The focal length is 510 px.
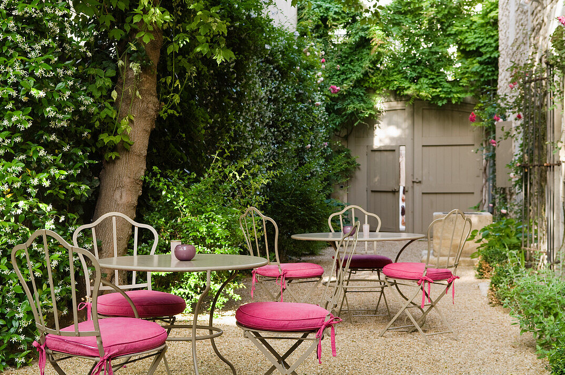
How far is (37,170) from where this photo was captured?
3069 mm

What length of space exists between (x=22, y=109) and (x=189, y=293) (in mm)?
1817

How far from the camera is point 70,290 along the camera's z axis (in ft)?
10.0

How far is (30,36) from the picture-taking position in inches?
118

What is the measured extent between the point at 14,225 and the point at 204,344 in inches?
55.1

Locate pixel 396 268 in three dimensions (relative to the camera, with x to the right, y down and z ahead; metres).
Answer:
(0.81, 0.58, 3.64)

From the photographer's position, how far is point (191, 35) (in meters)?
4.07

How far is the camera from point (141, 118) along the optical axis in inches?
147

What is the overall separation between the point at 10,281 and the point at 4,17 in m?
1.47

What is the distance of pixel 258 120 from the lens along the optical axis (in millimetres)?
6124

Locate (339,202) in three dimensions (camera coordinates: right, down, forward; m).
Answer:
(1.02, 0.27, 9.21)

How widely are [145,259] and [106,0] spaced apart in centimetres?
191

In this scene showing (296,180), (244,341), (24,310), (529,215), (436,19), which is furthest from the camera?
(436,19)

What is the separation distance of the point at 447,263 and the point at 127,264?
229 cm

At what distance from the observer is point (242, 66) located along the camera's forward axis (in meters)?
5.33

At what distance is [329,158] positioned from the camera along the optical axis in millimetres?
10266

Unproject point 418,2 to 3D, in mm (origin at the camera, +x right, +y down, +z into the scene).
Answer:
(2587, -3518, 9707)

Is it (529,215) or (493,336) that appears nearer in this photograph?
(493,336)

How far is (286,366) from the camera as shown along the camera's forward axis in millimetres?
2620

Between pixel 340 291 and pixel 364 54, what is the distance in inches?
307

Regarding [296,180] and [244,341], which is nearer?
[244,341]

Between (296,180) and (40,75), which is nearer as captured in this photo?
(40,75)

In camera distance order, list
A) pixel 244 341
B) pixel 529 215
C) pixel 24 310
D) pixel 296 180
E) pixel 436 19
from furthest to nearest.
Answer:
pixel 436 19, pixel 296 180, pixel 529 215, pixel 244 341, pixel 24 310
